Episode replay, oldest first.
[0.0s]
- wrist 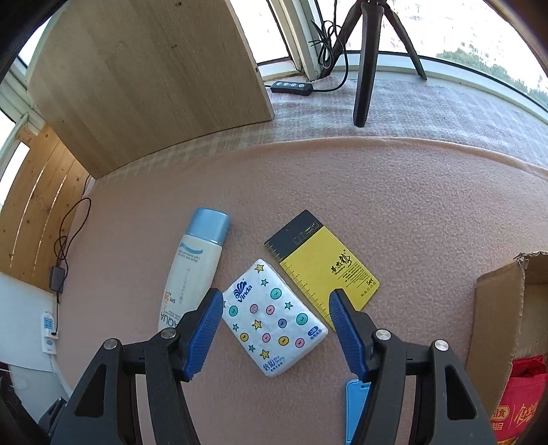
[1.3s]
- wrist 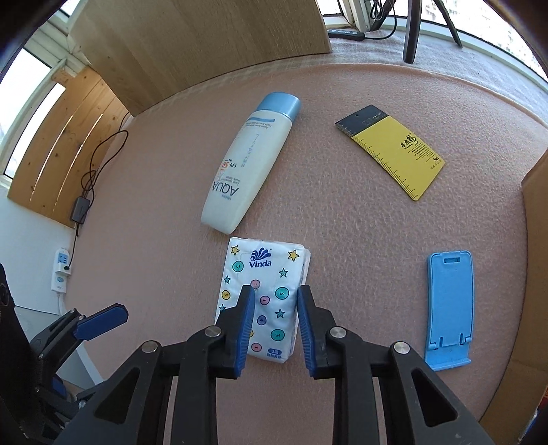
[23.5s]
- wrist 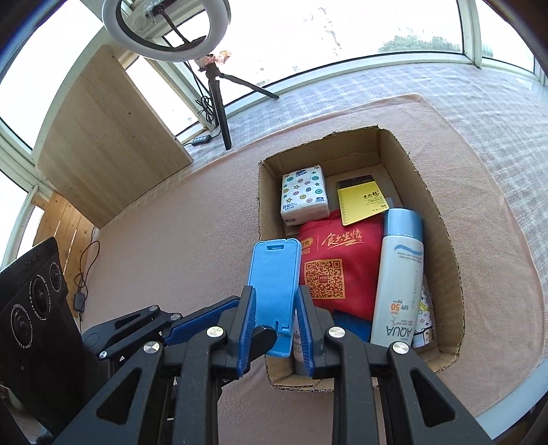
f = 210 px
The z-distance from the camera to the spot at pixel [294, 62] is 40.4 centimeters.
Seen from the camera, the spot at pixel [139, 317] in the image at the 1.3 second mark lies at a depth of 19.5 centimeters.
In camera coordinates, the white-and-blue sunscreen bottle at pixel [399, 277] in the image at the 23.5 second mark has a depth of 15.1 centimeters.
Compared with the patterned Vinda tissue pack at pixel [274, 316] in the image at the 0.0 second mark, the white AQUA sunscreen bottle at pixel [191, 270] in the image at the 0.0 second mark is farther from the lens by 3.7 centimeters.
